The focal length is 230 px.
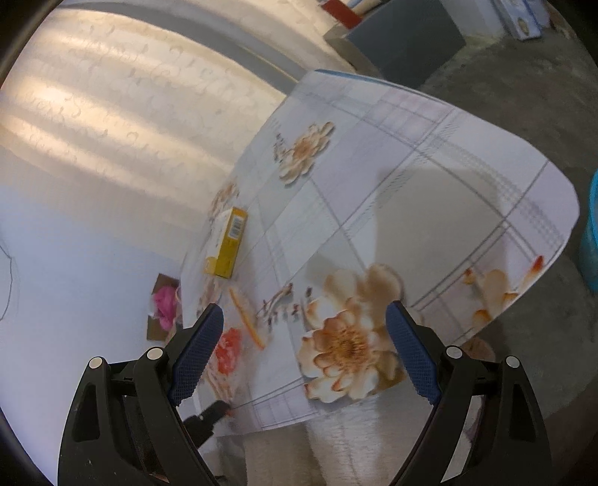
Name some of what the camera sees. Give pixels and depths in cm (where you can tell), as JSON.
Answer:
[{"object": "dark box", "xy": [404, 37]}, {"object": "teal bin", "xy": [590, 239]}, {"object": "cardboard box", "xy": [157, 329], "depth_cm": 129.0}, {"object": "yellow carton", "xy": [228, 242], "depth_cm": 35.4}]

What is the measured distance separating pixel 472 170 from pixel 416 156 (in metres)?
0.05

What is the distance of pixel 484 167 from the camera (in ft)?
0.37

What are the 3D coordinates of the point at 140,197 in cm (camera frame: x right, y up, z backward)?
(-97.5, 28.4, -107.9)

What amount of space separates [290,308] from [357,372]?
0.325ft

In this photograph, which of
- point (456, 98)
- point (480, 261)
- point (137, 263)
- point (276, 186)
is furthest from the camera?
point (137, 263)

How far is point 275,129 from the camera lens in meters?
0.42

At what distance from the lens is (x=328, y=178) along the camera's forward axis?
0.24m

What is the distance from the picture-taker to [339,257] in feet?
0.64

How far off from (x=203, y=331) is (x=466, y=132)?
0.21m

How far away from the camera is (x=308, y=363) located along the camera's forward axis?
178mm

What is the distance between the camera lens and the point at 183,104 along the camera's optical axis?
79.7cm

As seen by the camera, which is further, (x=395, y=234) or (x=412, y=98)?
(x=412, y=98)

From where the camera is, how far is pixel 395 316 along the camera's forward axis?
0.10m

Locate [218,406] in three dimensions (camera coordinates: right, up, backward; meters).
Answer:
(-0.114, -0.211, -0.230)

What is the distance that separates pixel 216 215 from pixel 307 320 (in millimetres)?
428

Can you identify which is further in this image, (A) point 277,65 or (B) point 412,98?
(A) point 277,65

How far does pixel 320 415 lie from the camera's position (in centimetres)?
15.4
